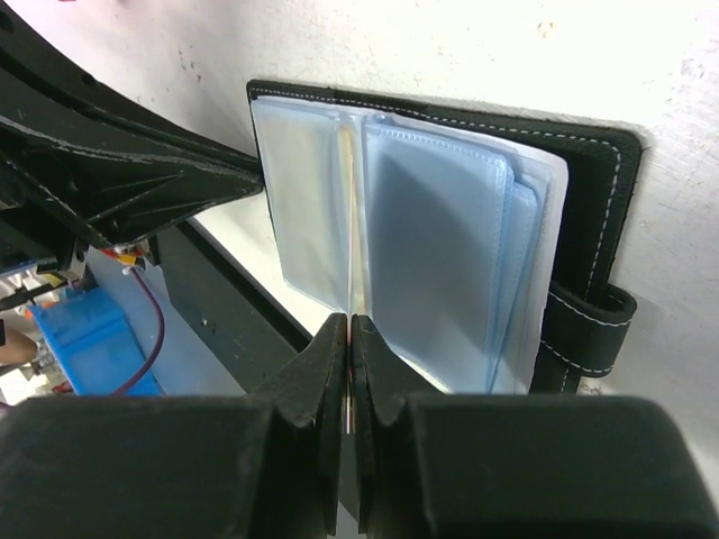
Prompt: The surface at [524, 197] closer than the sleeves at [449, 236]?
Response: Yes

Prompt: The surface at [355, 79] closer than the surface at [167, 222]?
Response: Yes

Prompt: The surface at [346, 39] closer than the surface at [211, 117]?
Response: Yes

